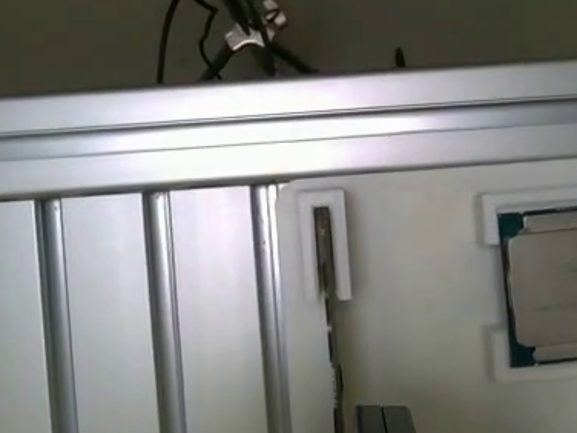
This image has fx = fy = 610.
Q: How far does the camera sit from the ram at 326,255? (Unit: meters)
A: 0.190 m.
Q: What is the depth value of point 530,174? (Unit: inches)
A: 8.2 in.
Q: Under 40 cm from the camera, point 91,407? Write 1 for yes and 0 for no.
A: 1
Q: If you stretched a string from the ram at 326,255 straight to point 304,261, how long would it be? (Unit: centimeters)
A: 0.8 cm.
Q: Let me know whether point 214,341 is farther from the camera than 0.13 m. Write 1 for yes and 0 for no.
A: 1
